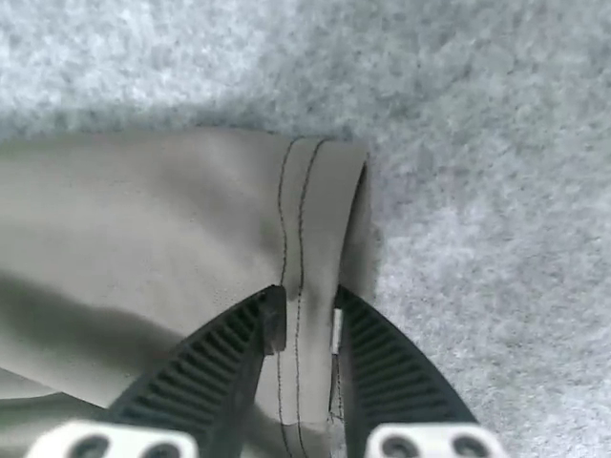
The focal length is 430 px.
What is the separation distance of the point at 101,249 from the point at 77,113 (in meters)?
0.04

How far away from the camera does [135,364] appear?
149 millimetres

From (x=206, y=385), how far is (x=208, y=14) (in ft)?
0.29

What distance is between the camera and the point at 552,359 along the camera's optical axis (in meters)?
0.17

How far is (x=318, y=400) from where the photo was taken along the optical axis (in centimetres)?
15.6

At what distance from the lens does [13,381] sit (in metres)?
0.15

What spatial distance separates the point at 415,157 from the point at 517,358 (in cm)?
9.4

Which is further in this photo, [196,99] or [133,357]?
[133,357]

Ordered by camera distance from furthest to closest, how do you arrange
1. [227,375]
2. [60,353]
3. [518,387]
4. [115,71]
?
[518,387]
[60,353]
[115,71]
[227,375]

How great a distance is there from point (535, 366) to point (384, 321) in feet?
0.30

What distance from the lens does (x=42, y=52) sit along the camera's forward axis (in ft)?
0.37

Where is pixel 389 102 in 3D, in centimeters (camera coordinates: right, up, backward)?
(2.0, 3.5, -11.8)

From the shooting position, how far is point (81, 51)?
0.371 feet

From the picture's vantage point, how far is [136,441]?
0.07 meters

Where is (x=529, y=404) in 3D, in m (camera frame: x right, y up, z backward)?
(0.088, -0.072, -0.178)

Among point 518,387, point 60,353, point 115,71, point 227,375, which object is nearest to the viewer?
point 227,375

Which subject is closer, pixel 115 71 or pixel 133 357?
pixel 115 71

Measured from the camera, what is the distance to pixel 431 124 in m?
0.12

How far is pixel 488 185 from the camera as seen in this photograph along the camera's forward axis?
12.9cm

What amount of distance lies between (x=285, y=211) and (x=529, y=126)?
0.07 m

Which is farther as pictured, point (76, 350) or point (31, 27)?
point (76, 350)

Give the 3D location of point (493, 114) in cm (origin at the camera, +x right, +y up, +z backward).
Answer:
(4.9, 3.1, -11.8)
